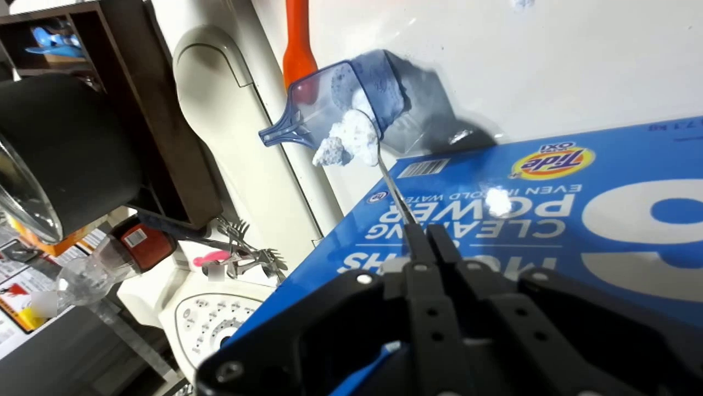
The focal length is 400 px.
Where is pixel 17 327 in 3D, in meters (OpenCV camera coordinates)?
(-0.750, 0.282, 0.899)

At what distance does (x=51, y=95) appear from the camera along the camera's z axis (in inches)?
18.23

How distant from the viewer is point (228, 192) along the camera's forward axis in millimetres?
576

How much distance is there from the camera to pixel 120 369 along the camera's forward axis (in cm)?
107.2

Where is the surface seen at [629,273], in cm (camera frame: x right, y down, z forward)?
(10.8, 2.8, 15.9)

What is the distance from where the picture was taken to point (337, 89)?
0.972 ft

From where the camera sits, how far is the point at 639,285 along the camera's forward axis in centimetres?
15.3

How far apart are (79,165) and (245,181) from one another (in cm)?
18.4

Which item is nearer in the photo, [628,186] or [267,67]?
[628,186]

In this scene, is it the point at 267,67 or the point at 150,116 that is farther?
the point at 150,116

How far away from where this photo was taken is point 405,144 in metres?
0.37

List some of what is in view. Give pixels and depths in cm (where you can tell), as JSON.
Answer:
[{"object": "metal spoon", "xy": [393, 186]}, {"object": "desk", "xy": [549, 66], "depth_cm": 27.8}]

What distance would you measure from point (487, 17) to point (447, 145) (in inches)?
4.18

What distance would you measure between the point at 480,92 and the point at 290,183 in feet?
0.82

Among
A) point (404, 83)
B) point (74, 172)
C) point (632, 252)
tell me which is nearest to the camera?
point (632, 252)

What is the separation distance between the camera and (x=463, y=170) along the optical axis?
0.30 meters

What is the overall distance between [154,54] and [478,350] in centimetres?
50.3

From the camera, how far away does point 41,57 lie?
1.942 feet
